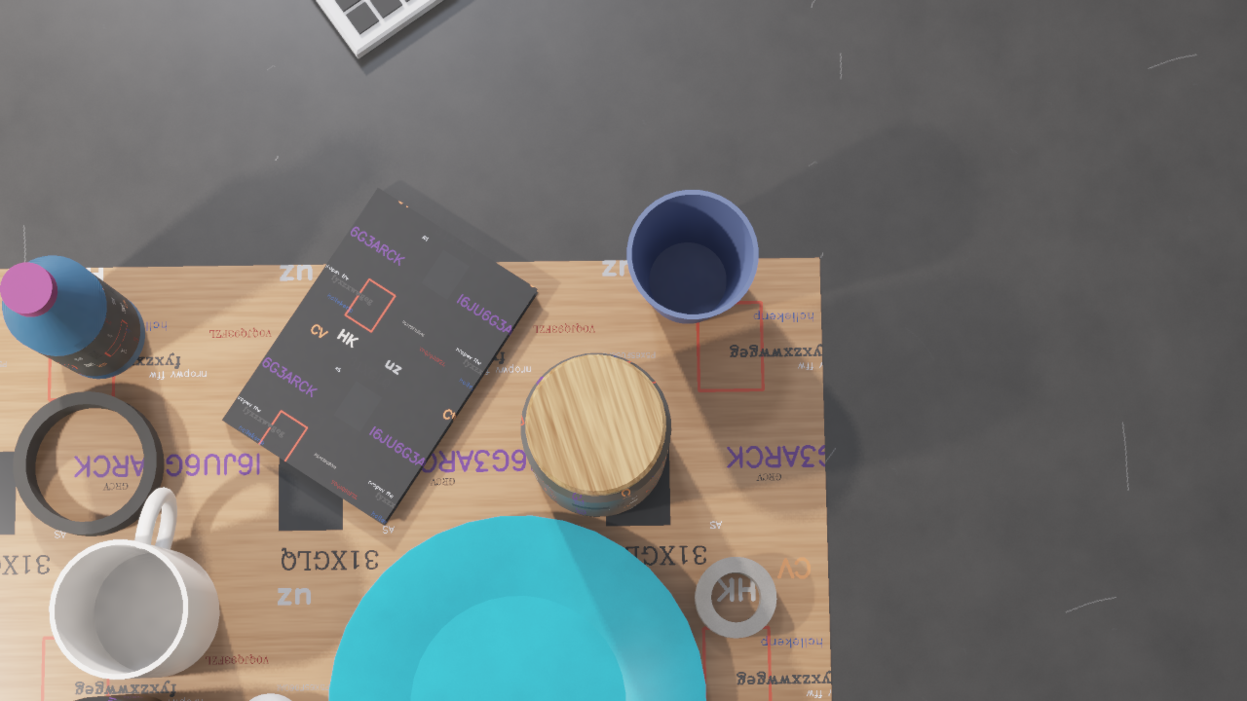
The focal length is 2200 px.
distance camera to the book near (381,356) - 1.4 metres
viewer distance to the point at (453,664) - 1.4 metres
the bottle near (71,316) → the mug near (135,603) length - 0.2 metres
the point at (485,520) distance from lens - 1.4 metres
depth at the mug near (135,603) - 1.4 metres
